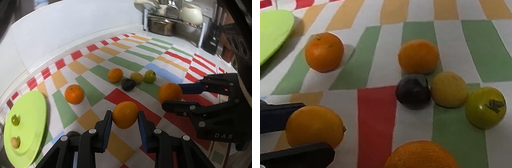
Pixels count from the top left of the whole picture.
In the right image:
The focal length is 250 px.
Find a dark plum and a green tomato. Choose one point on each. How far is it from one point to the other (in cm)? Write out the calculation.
Dark plum: at (413, 91), depth ≈ 18.2 cm
Green tomato: at (485, 108), depth ≈ 16.4 cm
Offset across the image ≈ 5.0 cm
Depth offset = 18.2 - 16.4 = 1.8 cm
Straight-line distance = √(offset across the image² + depth offset²) = √(5.0² + 1.8²) = 5.3 cm
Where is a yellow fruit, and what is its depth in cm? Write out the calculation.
Location: (449, 89)
Opposite edges: (430, 89), (468, 89)
Apparent size = 468 - 430 = 38 px
Actual size ≈ 2.8 cm
Depth = focal length × actual size / apparent size = 250 × 2.8 / 38 = 18.4 cm
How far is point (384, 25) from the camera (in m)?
0.290
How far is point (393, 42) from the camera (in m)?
0.263
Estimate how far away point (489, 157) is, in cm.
16.1
